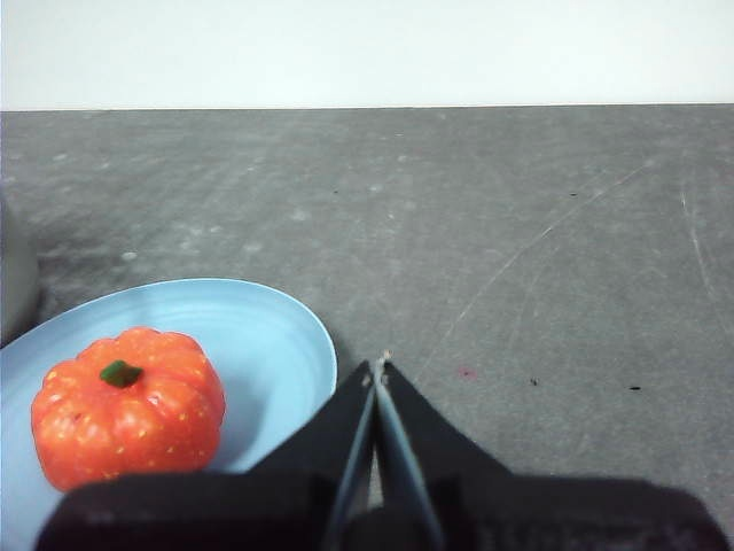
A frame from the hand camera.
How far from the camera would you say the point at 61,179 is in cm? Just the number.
57.4
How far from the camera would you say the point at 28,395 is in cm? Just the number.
29.2
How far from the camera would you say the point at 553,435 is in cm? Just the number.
25.9
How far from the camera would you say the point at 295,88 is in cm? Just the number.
75.3
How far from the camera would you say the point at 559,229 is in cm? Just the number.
42.5
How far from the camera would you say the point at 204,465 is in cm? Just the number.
23.2
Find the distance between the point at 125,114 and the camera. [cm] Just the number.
77.9
